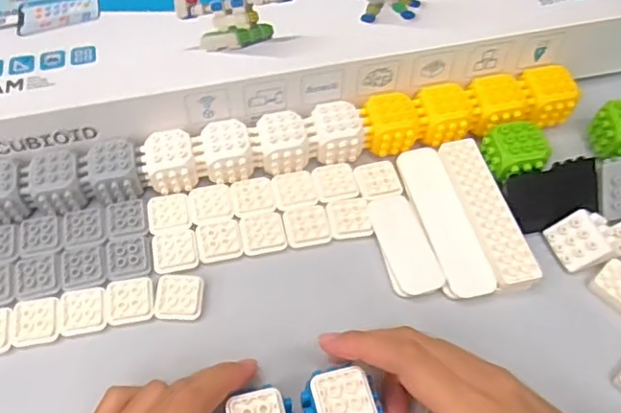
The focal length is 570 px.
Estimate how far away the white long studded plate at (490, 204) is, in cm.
36.0
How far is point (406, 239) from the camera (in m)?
0.35
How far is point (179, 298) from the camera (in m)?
0.34
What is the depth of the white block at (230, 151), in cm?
38.3
